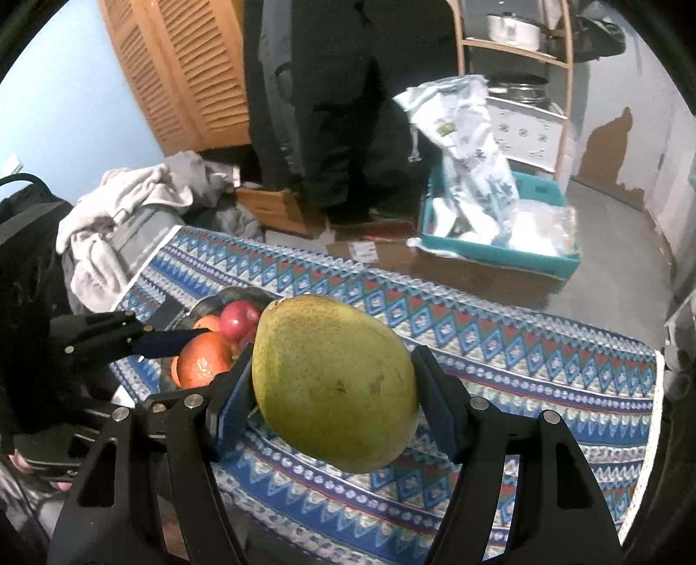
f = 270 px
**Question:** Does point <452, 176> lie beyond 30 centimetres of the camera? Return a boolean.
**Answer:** true

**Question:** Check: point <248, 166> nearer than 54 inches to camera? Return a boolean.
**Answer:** true

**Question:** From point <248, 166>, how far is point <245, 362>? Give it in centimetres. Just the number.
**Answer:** 112.6

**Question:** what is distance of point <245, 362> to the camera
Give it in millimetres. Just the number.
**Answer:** 97

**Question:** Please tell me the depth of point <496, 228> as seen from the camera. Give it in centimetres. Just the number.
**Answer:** 47.4

